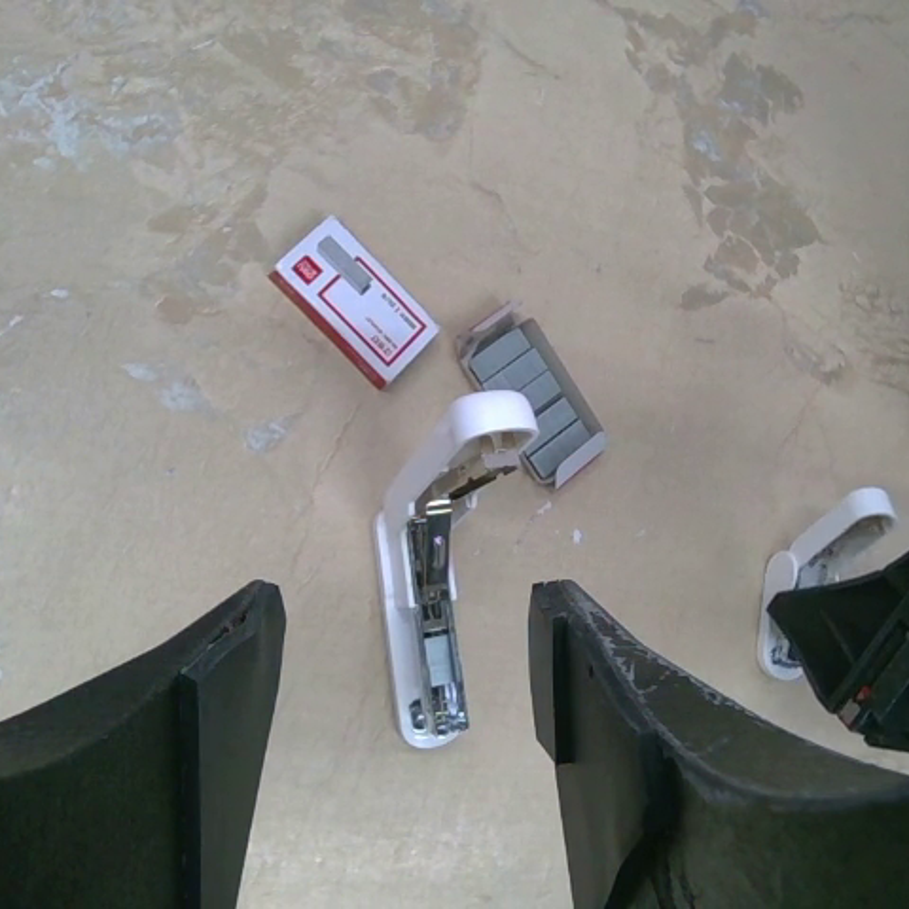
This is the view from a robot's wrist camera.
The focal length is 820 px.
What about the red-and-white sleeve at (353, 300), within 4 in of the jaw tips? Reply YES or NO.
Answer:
NO
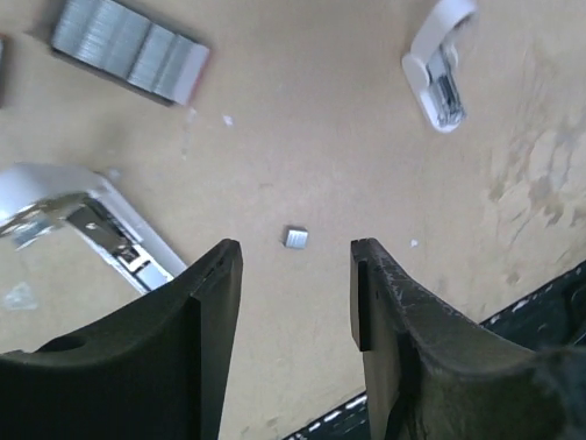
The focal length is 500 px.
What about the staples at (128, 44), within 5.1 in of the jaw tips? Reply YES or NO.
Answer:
NO
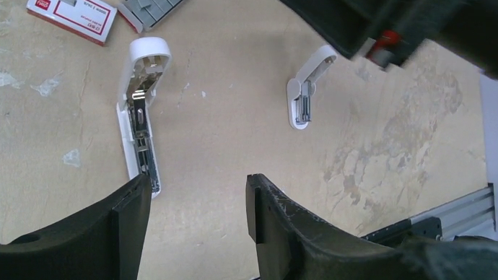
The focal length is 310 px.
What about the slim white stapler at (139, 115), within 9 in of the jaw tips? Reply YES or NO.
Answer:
YES
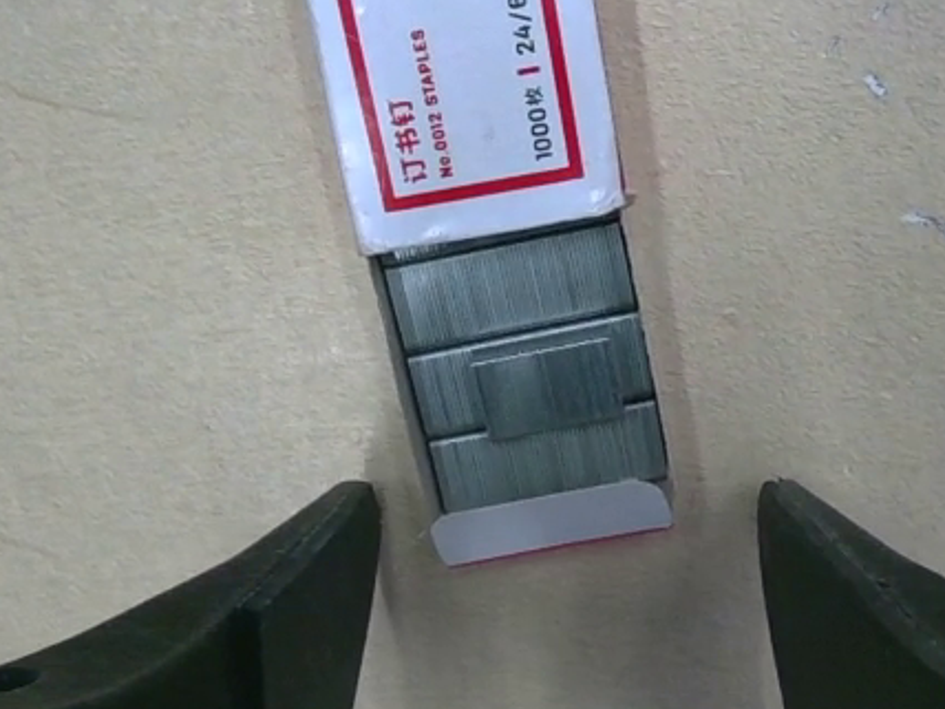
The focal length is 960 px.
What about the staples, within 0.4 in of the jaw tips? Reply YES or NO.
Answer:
NO
